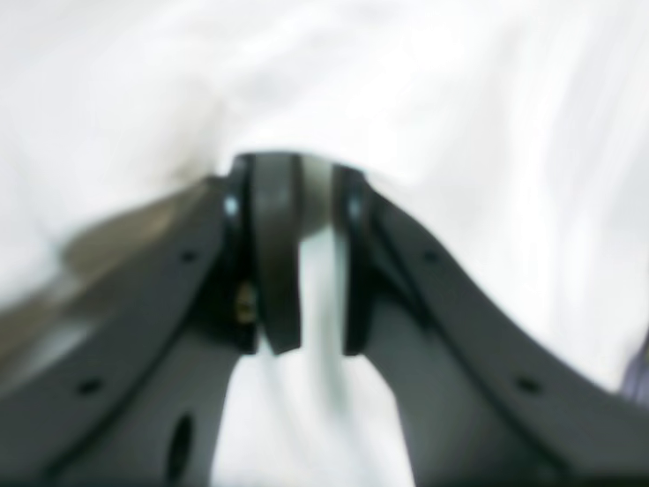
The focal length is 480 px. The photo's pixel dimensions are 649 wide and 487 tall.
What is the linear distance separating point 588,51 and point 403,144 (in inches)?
2.45

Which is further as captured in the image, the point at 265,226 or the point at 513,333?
the point at 265,226

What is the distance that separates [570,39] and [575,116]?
0.02 m

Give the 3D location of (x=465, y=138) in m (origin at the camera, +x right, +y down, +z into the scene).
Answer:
(0.037, -0.028, 0.128)

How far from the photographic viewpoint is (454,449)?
0.226 ft

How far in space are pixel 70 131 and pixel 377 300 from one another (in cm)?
7.9

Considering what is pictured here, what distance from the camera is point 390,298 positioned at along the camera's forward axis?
85mm

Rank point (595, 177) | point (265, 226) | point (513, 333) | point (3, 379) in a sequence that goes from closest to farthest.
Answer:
point (513, 333) → point (265, 226) → point (3, 379) → point (595, 177)

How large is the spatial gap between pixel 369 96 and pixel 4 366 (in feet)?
0.36

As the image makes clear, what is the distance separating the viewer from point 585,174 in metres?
0.14

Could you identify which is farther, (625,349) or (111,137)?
(625,349)

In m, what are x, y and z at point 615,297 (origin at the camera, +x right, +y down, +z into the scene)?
(0.095, 0.017, 0.160)

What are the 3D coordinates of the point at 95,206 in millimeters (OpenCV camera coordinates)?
(-54, -9, 112)

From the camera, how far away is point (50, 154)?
0.11m

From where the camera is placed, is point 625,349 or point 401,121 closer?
point 401,121

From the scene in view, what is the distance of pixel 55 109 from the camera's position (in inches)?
4.23

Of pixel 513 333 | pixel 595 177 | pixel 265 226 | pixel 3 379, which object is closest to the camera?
pixel 513 333

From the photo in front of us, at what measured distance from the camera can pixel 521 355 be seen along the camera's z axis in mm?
64

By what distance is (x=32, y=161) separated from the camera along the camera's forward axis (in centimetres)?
10.8

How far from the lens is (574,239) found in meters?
0.14

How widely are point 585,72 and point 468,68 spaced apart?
3.8 cm

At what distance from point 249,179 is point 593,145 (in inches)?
4.06

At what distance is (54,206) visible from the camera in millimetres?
111
